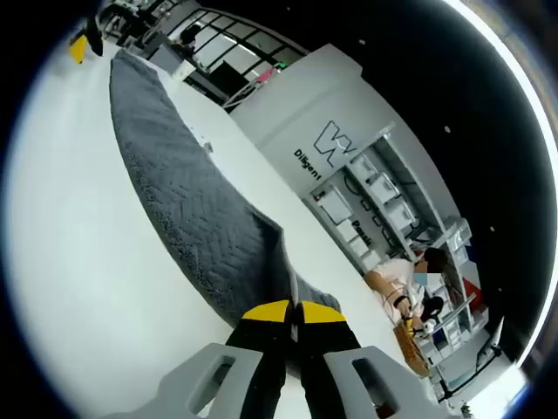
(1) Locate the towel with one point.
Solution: (174, 183)
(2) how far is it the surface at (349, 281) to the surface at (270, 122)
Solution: 2.42m
